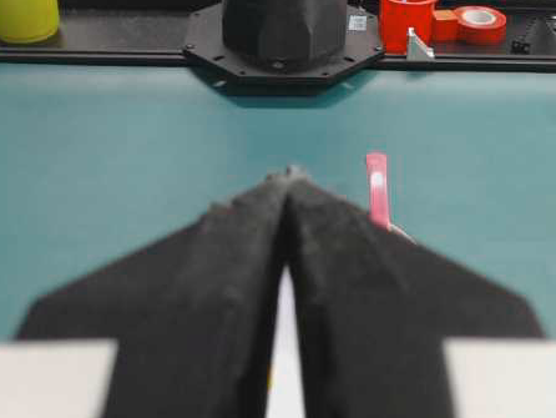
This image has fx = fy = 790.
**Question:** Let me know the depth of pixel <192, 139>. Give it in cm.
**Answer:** 67.8 centimetres

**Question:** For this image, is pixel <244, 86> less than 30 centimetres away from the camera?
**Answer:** Nope

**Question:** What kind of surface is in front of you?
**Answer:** A flat teal surface

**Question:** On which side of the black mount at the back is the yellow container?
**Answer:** To its left

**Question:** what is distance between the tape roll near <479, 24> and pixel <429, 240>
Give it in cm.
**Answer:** 35.7 centimetres

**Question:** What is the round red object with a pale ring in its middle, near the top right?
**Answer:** It is a roll of red tape.

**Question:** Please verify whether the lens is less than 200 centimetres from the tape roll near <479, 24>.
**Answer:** Yep

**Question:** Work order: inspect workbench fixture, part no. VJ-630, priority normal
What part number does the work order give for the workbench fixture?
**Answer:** VJ-630

